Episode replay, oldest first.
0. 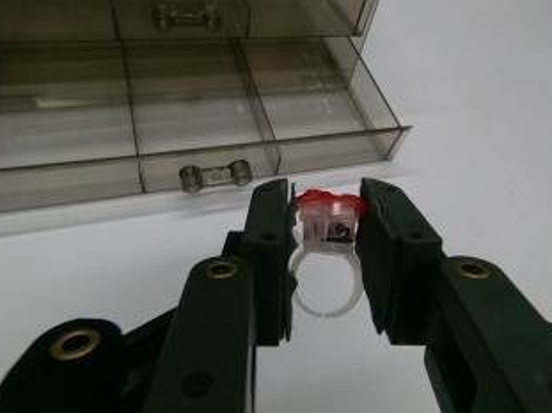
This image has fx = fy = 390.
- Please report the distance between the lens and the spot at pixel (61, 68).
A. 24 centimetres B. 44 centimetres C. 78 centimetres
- A
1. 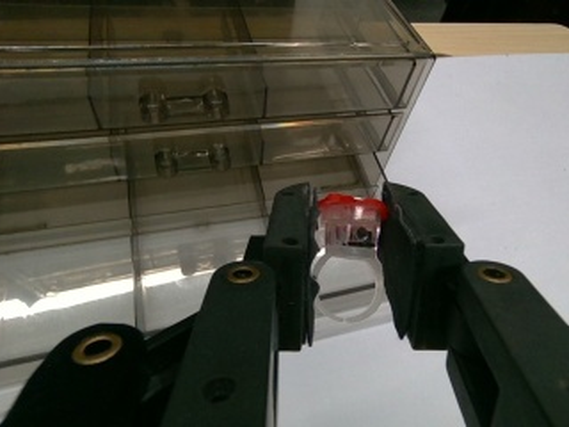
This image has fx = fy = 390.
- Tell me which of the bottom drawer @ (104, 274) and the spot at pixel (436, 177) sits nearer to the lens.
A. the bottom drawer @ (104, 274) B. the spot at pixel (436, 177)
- A
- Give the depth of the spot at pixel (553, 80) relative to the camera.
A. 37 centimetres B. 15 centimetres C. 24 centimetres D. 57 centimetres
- A
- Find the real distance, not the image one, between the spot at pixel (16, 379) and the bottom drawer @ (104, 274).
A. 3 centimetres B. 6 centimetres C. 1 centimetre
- B
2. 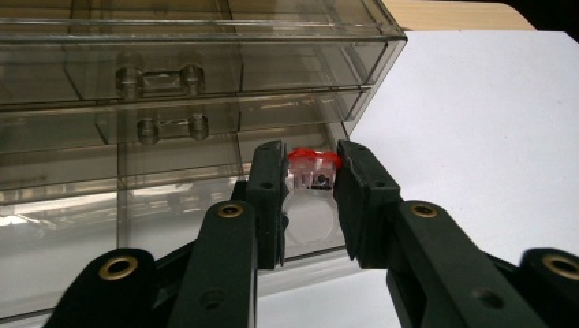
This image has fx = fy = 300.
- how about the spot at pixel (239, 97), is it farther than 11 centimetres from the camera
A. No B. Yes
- B
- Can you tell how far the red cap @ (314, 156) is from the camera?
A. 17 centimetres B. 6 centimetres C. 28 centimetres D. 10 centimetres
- D
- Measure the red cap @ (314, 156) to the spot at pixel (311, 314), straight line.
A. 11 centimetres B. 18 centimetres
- A
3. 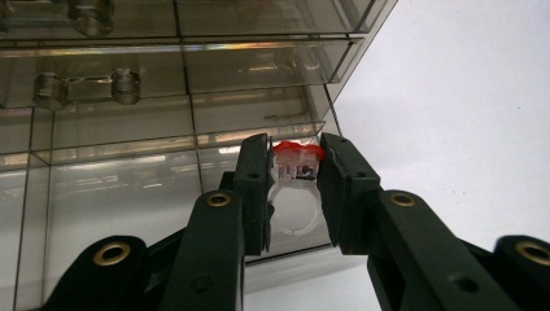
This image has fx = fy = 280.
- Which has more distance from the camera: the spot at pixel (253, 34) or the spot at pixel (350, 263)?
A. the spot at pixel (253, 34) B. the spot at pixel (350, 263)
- B
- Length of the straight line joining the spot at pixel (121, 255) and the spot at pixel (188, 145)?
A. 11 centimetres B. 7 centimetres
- A
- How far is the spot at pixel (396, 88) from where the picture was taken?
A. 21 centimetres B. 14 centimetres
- A
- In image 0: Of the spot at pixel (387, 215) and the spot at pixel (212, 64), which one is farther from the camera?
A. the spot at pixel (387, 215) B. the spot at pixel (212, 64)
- B
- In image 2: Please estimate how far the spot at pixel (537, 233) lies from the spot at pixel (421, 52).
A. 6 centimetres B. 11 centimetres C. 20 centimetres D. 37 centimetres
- C
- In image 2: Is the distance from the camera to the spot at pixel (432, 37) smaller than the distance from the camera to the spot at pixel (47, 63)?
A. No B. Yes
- A
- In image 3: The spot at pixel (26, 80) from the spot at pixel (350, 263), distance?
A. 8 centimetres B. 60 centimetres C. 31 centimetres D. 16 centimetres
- D
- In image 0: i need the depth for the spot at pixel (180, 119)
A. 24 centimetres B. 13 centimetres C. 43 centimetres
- A
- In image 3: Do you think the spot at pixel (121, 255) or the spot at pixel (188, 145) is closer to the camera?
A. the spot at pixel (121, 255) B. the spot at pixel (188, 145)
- A
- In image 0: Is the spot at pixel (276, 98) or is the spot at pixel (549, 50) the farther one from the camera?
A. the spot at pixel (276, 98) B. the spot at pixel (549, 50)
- B
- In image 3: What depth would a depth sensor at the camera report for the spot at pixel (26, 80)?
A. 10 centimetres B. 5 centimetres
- A
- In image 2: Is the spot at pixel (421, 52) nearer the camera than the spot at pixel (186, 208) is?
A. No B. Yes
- A
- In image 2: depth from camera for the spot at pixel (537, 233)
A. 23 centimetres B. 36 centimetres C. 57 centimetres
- A
